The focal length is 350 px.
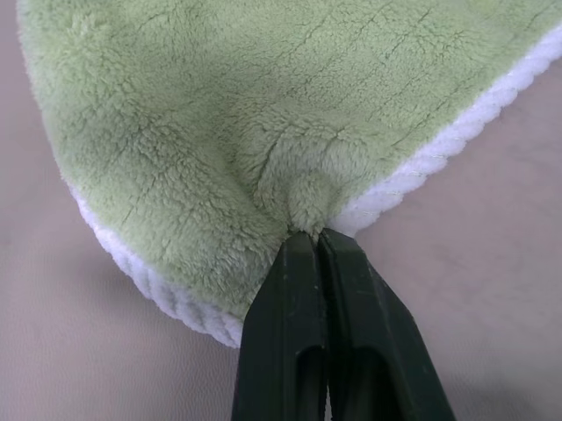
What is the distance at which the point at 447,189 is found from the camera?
99 mm

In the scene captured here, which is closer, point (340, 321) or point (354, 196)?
point (340, 321)

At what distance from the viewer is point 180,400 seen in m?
0.089

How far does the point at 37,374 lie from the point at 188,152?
0.074 meters

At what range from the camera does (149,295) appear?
9.0 centimetres

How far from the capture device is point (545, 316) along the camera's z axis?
9.0 cm

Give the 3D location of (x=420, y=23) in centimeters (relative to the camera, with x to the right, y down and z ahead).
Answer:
(4.5, -6.1, 11.0)

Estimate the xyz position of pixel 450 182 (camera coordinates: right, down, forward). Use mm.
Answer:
(49, -8, 100)

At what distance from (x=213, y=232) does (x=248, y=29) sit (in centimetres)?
7.3

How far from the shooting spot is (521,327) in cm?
9.0

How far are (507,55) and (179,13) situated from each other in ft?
0.345

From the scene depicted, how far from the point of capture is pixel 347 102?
0.105m

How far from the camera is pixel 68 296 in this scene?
0.097 meters

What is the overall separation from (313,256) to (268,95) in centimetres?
5.5

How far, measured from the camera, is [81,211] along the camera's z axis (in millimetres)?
94

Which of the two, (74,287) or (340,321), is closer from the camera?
(340,321)

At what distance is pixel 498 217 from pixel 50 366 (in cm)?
13.2

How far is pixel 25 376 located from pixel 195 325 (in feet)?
0.166

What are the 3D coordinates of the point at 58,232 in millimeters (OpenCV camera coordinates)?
(-64, 6, 98)

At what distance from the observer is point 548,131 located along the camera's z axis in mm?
102
